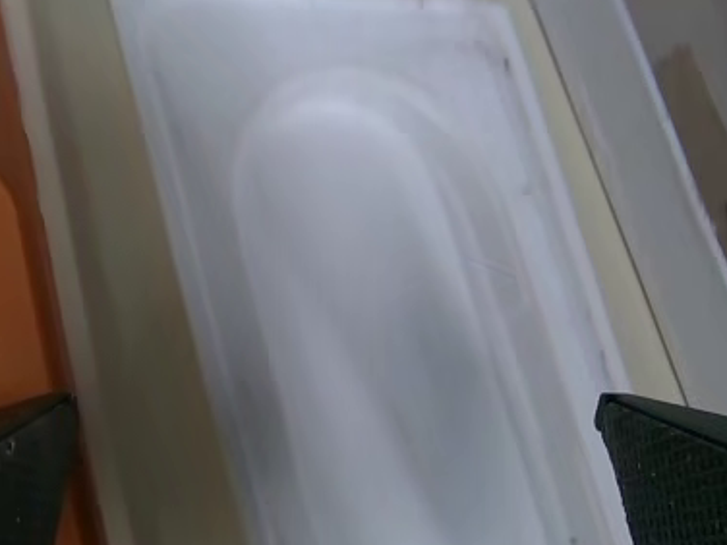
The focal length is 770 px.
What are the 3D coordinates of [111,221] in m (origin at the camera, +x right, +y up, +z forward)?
(-0.043, 0.009, 0.127)

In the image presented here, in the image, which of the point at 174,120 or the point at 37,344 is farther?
the point at 174,120

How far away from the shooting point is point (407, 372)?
14.9 cm

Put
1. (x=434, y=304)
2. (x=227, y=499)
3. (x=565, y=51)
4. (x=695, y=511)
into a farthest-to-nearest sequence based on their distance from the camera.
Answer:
(x=565, y=51) → (x=434, y=304) → (x=227, y=499) → (x=695, y=511)

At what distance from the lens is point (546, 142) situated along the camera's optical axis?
0.627ft

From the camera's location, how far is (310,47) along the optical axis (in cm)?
16.4

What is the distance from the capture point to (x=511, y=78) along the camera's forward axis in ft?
0.63

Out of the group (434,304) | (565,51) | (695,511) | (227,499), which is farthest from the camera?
(565,51)

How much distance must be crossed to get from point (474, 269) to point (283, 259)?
0.149 ft

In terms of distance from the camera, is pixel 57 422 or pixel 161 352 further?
pixel 161 352

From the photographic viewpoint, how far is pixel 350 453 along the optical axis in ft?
0.44

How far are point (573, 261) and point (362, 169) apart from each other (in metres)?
0.06

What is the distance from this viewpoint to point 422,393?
149mm

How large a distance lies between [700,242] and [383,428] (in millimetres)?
100

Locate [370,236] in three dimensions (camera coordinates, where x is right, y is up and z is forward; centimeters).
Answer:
(0.1, 0.7, 15.6)

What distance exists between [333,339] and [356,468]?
24 mm

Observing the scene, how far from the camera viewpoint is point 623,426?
0.10m

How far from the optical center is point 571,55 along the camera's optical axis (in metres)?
0.21

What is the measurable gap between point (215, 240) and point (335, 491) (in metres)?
0.05

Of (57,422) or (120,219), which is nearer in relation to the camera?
(57,422)

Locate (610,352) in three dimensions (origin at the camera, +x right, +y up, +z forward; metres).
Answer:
(0.055, -0.018, 0.178)

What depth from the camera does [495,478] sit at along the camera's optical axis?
15.1 cm
